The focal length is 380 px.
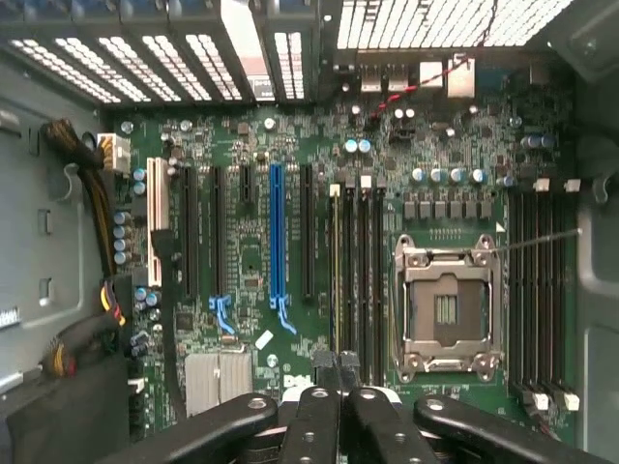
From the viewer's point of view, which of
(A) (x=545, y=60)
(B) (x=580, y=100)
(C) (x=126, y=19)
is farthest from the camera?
(B) (x=580, y=100)

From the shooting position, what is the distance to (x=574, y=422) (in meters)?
0.26

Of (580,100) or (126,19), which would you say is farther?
(580,100)

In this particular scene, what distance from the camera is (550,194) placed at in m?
0.26

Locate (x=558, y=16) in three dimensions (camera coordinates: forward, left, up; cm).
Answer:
(19.5, -13.0, 11.4)

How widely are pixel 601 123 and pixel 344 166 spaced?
165 mm

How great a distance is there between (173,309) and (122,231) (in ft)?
0.21

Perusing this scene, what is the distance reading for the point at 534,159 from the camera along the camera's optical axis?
0.26 m

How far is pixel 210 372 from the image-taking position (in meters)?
0.26

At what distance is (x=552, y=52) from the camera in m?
0.23

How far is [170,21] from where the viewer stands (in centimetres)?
15.7

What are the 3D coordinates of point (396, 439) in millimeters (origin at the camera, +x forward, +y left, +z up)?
(80, -19, -43)

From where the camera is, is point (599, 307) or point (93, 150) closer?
point (93, 150)

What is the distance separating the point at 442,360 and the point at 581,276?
0.369 feet

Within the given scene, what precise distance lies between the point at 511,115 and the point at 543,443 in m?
0.24

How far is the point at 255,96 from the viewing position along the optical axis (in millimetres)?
248

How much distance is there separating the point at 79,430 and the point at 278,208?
0.17 m

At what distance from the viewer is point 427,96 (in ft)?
0.82

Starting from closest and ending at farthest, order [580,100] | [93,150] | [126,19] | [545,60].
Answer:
[126,19] < [93,150] < [545,60] < [580,100]

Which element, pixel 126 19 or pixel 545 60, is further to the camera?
pixel 545 60

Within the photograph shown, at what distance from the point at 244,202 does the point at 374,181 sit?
0.296ft

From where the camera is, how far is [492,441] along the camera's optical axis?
0.273ft

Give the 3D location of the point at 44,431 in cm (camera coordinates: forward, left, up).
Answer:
(17.0, 11.9, -8.8)
